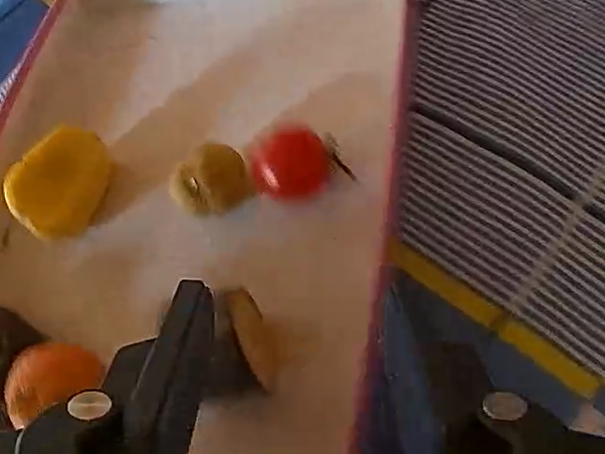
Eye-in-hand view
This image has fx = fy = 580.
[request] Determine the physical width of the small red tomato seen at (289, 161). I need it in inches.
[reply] 1.0 inches
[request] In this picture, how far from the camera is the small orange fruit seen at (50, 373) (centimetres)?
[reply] 15.6 centimetres
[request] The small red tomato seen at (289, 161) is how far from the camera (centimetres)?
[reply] 18.4 centimetres
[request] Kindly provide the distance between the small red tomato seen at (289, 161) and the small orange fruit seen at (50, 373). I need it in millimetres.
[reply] 102 millimetres
